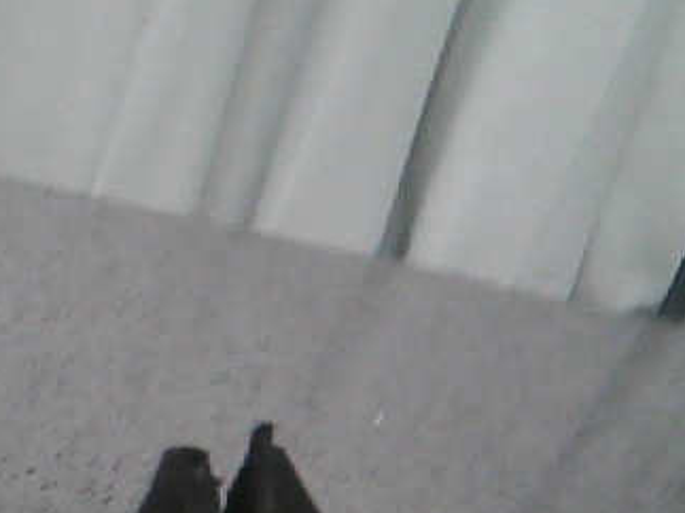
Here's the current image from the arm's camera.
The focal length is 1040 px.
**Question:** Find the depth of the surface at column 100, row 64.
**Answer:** 611mm from the camera.

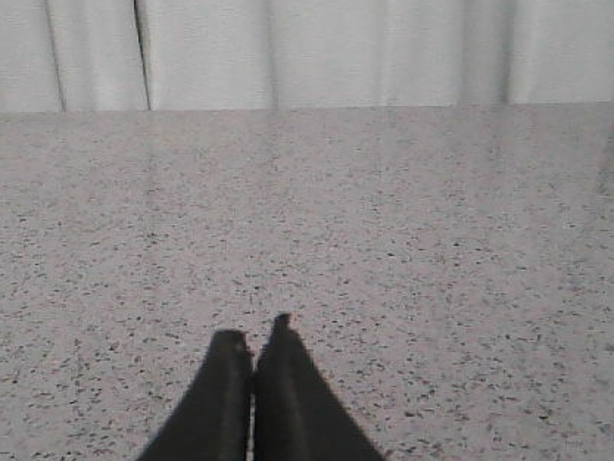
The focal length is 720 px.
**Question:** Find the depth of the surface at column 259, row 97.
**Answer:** 606mm from the camera.

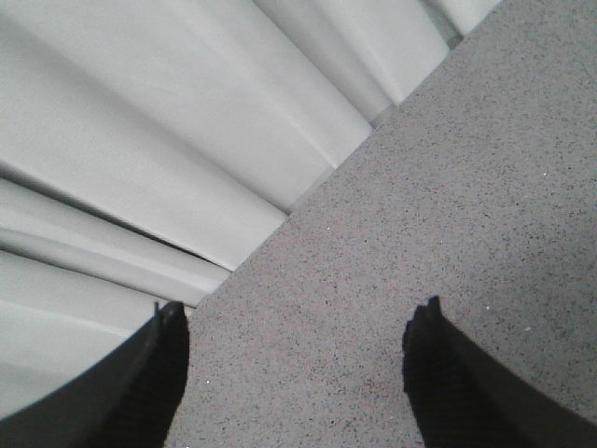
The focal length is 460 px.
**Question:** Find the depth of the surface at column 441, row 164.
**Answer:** 507mm from the camera.

